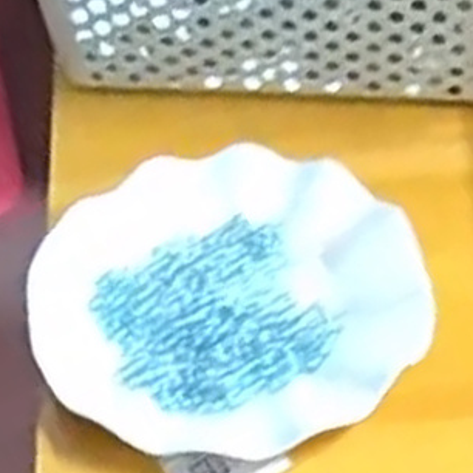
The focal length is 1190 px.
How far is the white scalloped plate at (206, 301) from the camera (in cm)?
57.1
